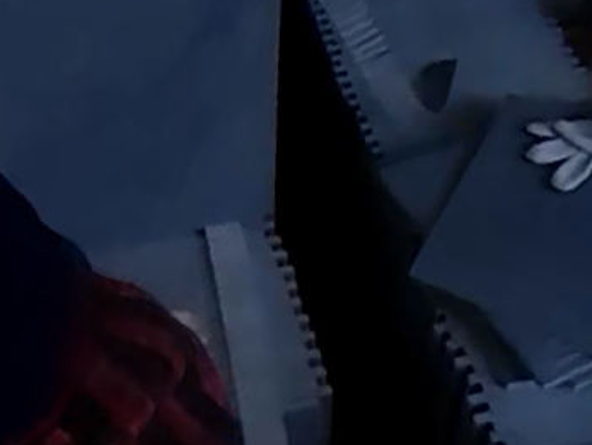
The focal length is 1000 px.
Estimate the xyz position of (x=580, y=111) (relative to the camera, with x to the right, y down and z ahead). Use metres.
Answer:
(0.323, -0.126, 1.129)

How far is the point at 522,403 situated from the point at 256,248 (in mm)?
311

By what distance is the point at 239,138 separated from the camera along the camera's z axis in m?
0.973

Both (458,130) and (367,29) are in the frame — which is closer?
(367,29)

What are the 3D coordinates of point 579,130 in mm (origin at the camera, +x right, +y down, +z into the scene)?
(313, -102, 1101)

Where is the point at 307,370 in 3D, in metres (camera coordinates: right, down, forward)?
(0.012, 0.142, 0.959)

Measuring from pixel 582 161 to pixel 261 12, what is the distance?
1.327 ft

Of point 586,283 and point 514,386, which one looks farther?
point 586,283

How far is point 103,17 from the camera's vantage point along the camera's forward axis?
97.5 centimetres

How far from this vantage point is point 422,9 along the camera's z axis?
4.465 feet

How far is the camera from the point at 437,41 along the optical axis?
4.437ft

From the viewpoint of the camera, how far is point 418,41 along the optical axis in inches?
53.39

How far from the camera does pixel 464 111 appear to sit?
1217 mm

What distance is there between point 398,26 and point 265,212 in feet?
1.427

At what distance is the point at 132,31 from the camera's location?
3.155 feet

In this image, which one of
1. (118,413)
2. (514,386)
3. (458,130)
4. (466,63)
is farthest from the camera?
(466,63)

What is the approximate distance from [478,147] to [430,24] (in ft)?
0.903

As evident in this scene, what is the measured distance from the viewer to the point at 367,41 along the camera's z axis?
97.8 centimetres

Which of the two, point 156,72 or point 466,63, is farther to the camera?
point 466,63

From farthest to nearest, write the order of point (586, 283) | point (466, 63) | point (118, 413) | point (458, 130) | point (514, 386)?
1. point (466, 63)
2. point (458, 130)
3. point (586, 283)
4. point (514, 386)
5. point (118, 413)

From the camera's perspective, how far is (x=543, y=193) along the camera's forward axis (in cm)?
107.2

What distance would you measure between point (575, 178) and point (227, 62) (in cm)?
40.6

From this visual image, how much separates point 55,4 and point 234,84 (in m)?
0.202
